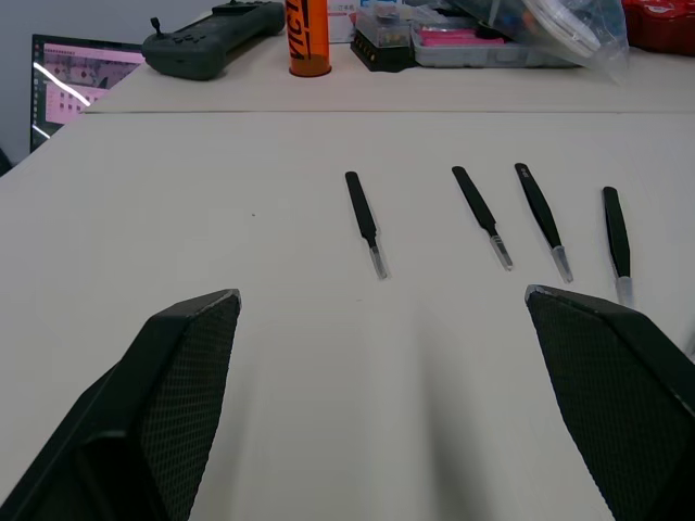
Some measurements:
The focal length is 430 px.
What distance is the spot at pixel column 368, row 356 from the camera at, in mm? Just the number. 181
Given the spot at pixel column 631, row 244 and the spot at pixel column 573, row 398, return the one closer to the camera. spot at pixel column 573, row 398
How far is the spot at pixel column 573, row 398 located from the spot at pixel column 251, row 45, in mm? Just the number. 624
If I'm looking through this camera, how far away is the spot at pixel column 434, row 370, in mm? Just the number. 175
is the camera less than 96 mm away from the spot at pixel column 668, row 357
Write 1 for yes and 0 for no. 1
